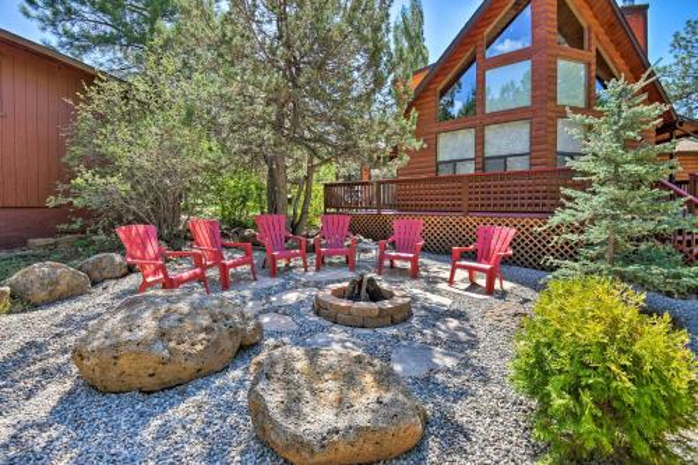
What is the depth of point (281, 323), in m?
3.594
